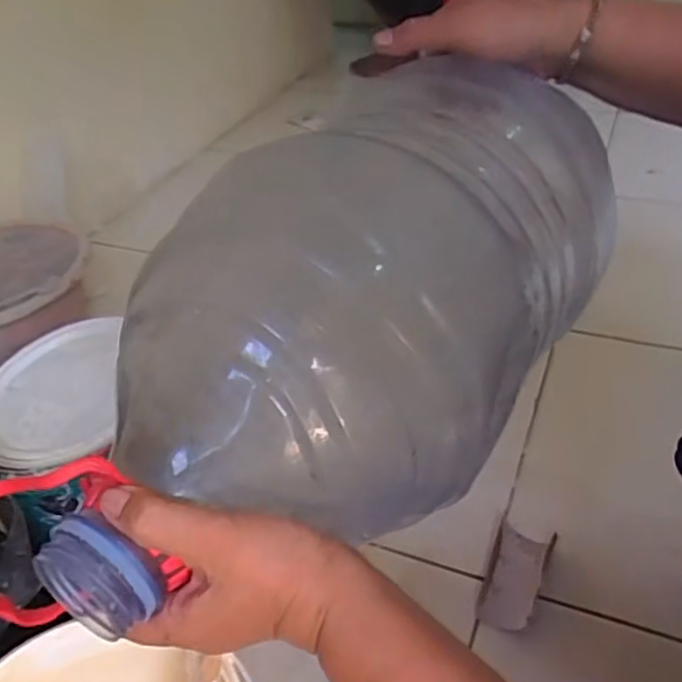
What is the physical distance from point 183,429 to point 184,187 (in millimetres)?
1060

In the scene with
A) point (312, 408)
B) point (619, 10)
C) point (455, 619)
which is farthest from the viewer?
point (455, 619)

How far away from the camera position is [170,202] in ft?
4.25

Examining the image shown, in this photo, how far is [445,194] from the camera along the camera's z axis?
1.192 feet

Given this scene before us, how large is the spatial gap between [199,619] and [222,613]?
12 mm

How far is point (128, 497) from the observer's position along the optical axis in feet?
0.95

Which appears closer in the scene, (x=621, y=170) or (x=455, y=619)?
(x=455, y=619)

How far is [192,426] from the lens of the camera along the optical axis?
1.025 ft

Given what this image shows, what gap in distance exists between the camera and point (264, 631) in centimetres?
30.1

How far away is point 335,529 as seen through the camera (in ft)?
1.12

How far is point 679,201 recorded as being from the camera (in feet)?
3.63

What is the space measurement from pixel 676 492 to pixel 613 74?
0.41 m

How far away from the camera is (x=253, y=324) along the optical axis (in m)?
0.31

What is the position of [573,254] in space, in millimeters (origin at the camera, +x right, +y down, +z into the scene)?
(144, -54, 423)

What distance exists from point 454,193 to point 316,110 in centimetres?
119.7

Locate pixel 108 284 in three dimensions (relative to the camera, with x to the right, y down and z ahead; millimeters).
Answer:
(-341, -83, 1001)

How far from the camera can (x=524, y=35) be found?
17.51 inches

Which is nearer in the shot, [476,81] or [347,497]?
[347,497]

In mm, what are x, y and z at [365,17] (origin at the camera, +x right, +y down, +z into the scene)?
(73, -950, 1994)

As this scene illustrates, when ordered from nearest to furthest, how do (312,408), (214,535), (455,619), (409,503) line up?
(214,535) < (312,408) < (409,503) < (455,619)

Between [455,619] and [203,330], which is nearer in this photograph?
[203,330]

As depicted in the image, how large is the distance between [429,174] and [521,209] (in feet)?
0.20

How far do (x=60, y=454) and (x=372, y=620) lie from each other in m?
0.35
